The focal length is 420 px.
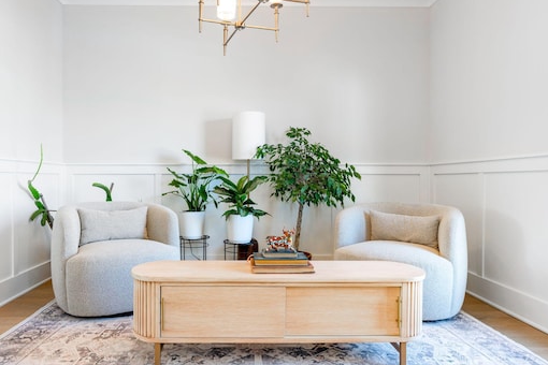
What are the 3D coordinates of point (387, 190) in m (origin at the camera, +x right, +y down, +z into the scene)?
(1.16, 0.08, 4.40)

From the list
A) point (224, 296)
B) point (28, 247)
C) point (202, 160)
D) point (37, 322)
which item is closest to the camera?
point (224, 296)

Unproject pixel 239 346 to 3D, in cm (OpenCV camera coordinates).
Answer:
(-19, 90, 236)

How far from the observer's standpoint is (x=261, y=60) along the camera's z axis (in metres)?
4.30

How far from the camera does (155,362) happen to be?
81.7 inches

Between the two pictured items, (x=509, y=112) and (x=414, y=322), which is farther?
(x=509, y=112)

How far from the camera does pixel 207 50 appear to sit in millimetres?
4259

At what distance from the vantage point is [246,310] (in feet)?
6.77

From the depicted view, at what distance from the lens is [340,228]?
334 cm

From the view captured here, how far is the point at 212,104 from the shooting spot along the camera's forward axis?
4.27m

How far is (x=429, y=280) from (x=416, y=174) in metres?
1.85

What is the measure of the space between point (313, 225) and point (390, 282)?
7.41 ft

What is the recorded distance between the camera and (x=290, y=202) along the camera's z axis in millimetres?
4331

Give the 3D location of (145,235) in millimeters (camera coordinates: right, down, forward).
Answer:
(-1018, 420, 3326)

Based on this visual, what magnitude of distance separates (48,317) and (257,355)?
1.52m

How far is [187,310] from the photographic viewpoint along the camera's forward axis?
205 centimetres

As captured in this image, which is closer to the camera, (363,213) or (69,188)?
(363,213)

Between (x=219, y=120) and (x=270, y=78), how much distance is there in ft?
2.22

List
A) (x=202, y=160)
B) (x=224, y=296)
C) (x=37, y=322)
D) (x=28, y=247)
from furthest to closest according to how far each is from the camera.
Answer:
1. (x=202, y=160)
2. (x=28, y=247)
3. (x=37, y=322)
4. (x=224, y=296)

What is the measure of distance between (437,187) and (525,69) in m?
1.56

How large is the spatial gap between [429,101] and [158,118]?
279 centimetres

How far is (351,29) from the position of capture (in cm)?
433

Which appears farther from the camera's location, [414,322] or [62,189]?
[62,189]
